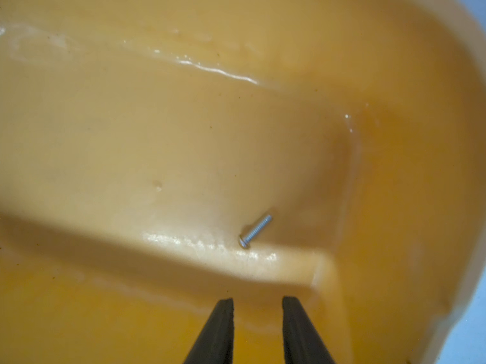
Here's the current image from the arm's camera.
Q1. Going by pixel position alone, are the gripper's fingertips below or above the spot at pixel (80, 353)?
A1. above

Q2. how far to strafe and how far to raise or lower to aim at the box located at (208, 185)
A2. left 28 mm, up 34 mm

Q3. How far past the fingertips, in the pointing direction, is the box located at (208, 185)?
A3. roughly 49 mm

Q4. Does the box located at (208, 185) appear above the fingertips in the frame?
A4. yes

